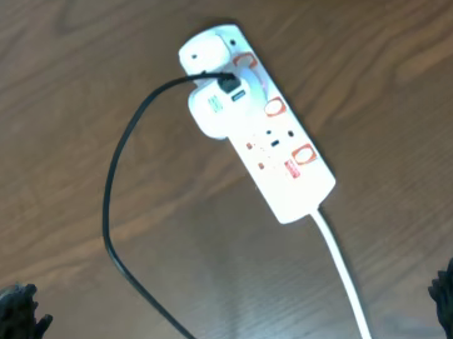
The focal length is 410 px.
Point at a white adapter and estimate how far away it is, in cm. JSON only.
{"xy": [240, 110], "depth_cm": 36.7}
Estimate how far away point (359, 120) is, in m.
0.402
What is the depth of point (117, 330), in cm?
42.8
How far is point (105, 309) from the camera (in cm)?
43.3
